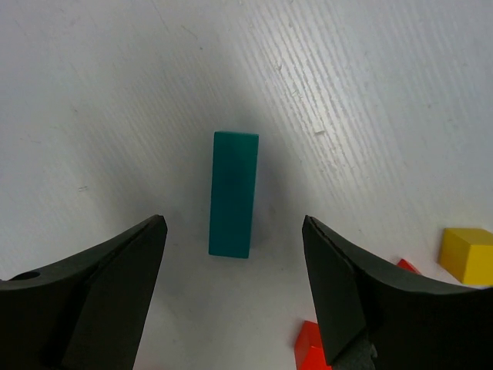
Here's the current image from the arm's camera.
**Which side of the teal bar is the midpoint between the teal bar and the yellow cube at [466, 253], right or left?**
right

**Which side of the yellow cube at [466, 253] is the midpoint between the yellow cube at [466, 253] and the teal bar, right or left?**
left

